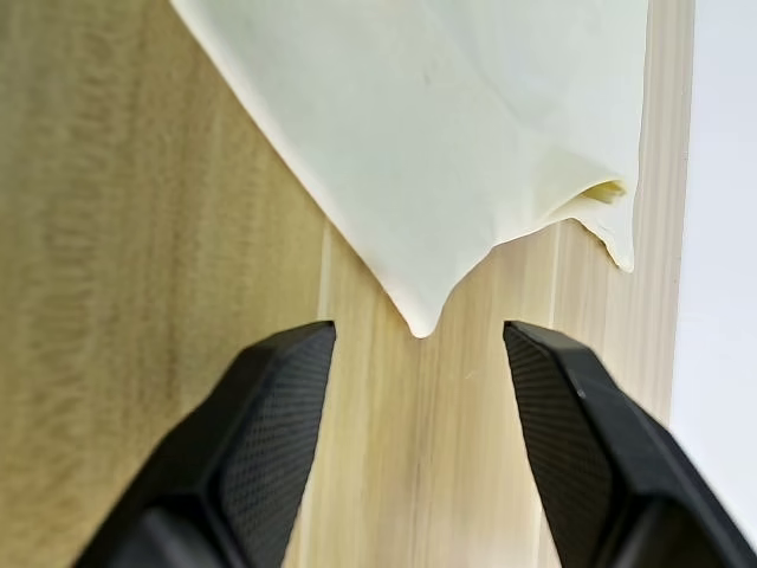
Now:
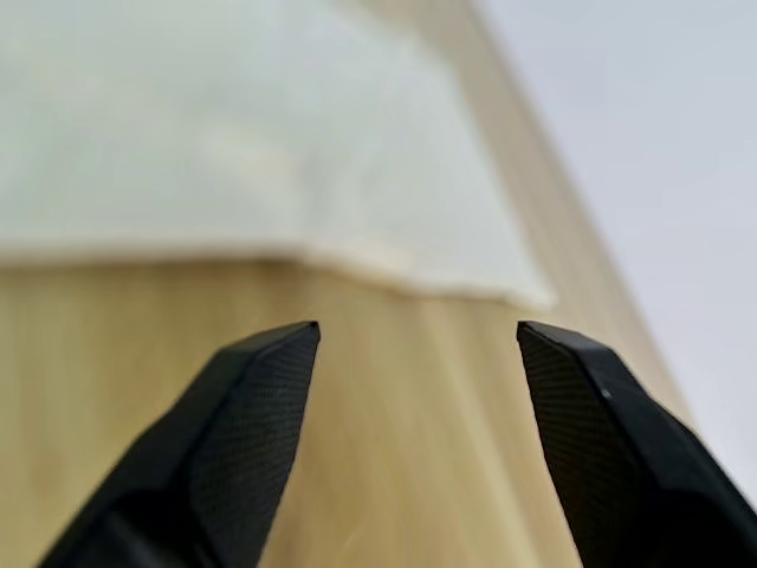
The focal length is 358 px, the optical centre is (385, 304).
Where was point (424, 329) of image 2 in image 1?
[553, 271]
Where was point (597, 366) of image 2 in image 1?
on the gripper
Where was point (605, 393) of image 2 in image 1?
on the gripper
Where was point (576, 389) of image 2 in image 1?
on the gripper
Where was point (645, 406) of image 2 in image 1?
on the gripper
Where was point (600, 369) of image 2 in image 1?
on the gripper
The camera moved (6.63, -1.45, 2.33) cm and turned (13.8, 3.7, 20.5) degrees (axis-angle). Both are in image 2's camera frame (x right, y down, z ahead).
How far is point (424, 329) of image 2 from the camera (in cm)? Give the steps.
In image 1: (553, 271)
Lens distortion: small
Corrected for the turn = (553, 271) rotated by (-13.8, -3.7, -20.5) degrees = (518, 305)
Parallax in x = 518 − 424 = 94 px
Pixels from centre = 518 − 385 = 133 px
Depth = (focal length × move right − pixels from centre × move ahead) / parallax = (358 × 6.63 − 133 × 2.33) / 94 = (2373.54 − 309.89) / 94 = 2063.65 / 94 = 22.0 cm
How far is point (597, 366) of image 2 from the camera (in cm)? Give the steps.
In image 1: it moves with the camera, so can't triangulate
Depth by eye ≈ 6.7 cm
